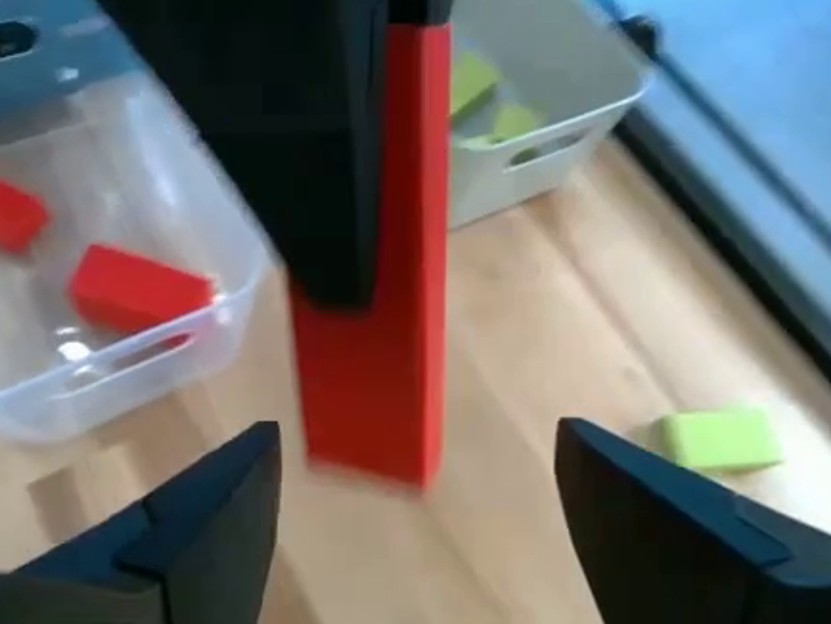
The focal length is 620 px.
> If a zoomed-in crop is centered on the yellow-green block at x=718, y=441 and I want it on the red bar at x=368, y=353 instead, which way do I slide the crop, left or right?
left
> Under the rule 'ignore the red bar at x=368, y=353 unless it is the nearer of it and the yellow-green block at x=718, y=441 to the lens', is the red bar at x=368, y=353 ignored?
no
> Within the frame, could more equal-width items be lined up side by side to the left of the yellow-green block at x=718, y=441 than to its right?
yes
